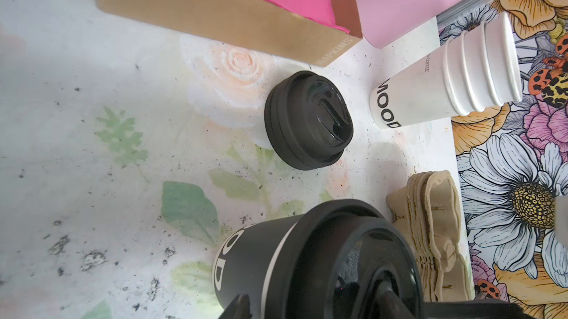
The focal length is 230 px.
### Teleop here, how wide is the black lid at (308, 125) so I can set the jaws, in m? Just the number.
0.087

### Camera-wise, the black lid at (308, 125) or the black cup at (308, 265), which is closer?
black cup

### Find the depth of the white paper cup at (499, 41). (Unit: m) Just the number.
0.221

